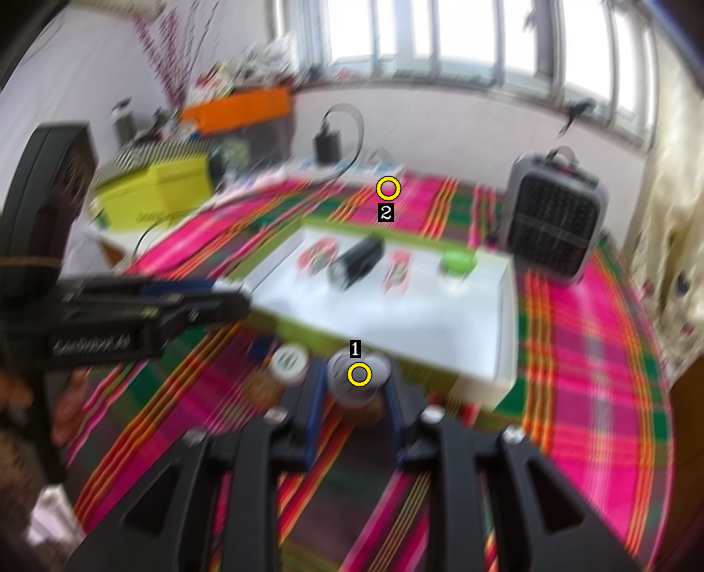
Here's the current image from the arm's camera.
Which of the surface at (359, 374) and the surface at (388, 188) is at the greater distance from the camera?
The surface at (388, 188)
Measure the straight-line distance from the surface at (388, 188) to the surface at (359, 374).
0.418 m
